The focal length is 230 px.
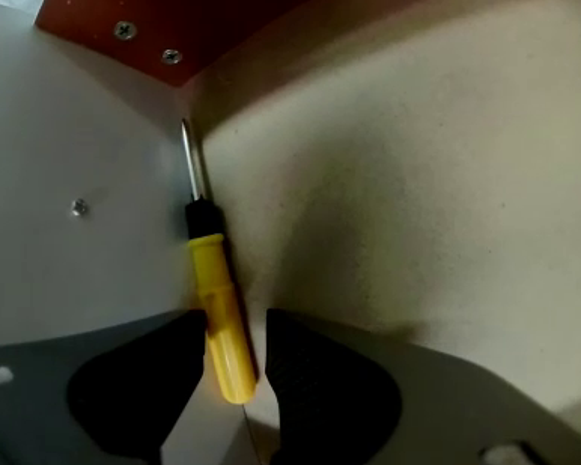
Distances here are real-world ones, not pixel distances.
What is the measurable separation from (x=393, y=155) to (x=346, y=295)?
0.058m

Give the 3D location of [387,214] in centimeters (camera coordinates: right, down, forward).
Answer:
(3.7, -0.6, 8.7)

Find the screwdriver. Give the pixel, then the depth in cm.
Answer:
[212, 264], 11.8 cm

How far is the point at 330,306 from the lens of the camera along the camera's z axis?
102mm

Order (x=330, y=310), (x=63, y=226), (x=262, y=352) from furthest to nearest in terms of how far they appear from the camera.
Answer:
(x=262, y=352), (x=330, y=310), (x=63, y=226)

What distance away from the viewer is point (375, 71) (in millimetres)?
78

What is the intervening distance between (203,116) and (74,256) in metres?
0.097

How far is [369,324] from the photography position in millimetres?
94

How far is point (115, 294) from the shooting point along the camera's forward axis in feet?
0.231

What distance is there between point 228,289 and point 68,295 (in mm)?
78

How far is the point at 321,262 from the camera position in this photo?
0.098 meters

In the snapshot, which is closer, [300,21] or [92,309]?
[92,309]

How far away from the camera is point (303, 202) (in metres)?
0.098

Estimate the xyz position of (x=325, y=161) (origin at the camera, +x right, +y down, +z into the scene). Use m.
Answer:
(0.015, -0.029, 0.092)

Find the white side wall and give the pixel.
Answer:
(12,170)

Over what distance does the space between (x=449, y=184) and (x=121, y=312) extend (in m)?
0.132

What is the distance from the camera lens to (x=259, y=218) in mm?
106

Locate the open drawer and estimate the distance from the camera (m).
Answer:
[435,170], 0.078 m

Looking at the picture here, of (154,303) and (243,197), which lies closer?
(154,303)

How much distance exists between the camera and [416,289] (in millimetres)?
87
